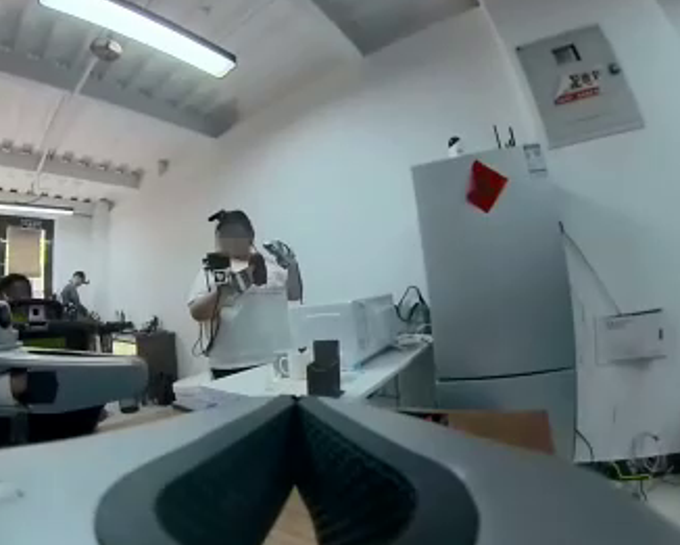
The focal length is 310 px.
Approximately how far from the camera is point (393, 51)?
6.192ft

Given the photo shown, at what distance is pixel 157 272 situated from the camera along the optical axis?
3.327 m

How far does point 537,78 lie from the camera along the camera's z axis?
1.283m

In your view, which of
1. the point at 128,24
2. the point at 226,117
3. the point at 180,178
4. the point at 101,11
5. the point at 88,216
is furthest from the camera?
the point at 88,216

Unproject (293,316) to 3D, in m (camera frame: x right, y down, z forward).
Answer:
(-0.192, 0.184, 1.295)

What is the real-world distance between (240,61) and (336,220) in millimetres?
1467

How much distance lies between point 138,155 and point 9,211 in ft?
8.557

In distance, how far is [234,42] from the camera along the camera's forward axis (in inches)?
72.10

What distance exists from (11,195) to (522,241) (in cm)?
587.5

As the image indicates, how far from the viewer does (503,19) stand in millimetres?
1331

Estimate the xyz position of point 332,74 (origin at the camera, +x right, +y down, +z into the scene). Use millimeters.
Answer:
(-27, -1514, 2139)

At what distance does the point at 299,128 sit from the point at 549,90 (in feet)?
5.654

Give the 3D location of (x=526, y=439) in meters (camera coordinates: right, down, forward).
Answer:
(0.369, 0.330, 0.554)

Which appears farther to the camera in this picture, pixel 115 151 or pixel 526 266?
pixel 115 151

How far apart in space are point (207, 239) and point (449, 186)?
2391 millimetres

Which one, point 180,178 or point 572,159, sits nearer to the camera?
point 572,159

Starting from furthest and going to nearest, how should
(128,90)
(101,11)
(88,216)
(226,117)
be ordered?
1. (88,216)
2. (226,117)
3. (128,90)
4. (101,11)

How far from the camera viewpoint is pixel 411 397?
176.4cm

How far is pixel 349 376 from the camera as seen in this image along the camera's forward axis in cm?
105.9

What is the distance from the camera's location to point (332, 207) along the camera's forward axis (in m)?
2.157

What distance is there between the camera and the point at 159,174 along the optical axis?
11.005 feet

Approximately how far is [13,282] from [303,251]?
1849mm

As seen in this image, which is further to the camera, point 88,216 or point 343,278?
point 88,216
